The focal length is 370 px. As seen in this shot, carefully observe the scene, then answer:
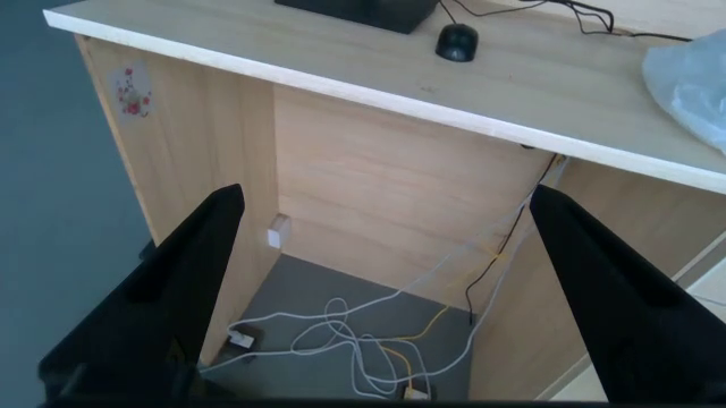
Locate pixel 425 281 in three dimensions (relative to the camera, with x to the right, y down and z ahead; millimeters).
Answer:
(185, 220, 1187)

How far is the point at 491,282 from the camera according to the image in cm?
108.3

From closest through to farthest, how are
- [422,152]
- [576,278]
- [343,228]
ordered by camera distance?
[576,278] < [422,152] < [343,228]

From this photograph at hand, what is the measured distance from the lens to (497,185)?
884mm

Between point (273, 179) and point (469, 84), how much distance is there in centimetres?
74.1

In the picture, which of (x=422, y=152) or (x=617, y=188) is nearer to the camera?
(x=617, y=188)

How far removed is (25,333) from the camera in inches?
42.57

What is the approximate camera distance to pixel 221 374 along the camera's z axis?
1030 millimetres

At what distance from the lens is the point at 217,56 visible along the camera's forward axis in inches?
14.93

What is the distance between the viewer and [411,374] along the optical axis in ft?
3.48

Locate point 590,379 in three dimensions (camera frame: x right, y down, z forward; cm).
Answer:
(33.5, 25.1, 56.5)

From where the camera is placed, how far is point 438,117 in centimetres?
35.0

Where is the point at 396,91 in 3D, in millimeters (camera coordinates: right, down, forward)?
(28, -116, 359)

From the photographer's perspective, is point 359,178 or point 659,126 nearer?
point 659,126

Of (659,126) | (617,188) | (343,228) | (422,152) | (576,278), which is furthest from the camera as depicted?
(343,228)

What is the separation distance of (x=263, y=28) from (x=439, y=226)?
70.2 centimetres

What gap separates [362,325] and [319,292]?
0.573ft

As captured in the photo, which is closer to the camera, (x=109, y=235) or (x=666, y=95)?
(x=666, y=95)

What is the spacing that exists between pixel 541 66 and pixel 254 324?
1.01 metres

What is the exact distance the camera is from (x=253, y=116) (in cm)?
83.3

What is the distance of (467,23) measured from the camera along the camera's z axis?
0.58m

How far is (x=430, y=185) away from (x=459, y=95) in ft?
1.88

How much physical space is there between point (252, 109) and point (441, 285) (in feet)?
2.47
